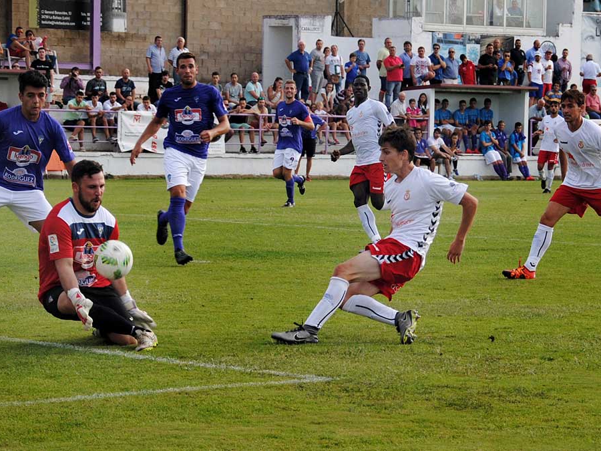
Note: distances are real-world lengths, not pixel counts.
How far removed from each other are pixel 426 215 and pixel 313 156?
25811 millimetres

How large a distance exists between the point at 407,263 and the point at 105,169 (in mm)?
23891

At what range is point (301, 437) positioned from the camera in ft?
18.6

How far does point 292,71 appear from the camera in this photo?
34.9 meters

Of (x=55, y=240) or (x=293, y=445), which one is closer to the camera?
(x=293, y=445)

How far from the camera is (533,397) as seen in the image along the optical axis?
654 centimetres

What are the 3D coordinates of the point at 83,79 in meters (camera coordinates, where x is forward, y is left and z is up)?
(35.63, 6.83, 4.60)

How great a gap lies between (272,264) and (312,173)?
21.5m

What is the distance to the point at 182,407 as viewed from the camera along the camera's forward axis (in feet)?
20.4

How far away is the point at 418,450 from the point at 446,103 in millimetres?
31742

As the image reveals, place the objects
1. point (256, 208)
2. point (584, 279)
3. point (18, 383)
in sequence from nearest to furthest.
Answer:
point (18, 383) → point (584, 279) → point (256, 208)

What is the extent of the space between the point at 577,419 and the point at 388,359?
5.67 ft

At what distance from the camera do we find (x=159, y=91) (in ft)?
107

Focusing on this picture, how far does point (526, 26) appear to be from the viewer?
4530 centimetres

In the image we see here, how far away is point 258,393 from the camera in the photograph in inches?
258

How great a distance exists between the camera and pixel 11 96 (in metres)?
31.3

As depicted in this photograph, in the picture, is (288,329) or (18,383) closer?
(18,383)

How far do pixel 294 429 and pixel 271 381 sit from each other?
1101 millimetres

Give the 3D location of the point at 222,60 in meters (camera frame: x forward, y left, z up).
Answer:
(42.39, 2.90, 6.16)

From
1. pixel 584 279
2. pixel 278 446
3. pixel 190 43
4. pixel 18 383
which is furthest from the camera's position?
pixel 190 43

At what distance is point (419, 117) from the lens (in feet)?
117

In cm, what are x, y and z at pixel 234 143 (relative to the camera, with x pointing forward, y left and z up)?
(3397, 197, 246)

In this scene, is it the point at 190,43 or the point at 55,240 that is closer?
the point at 55,240
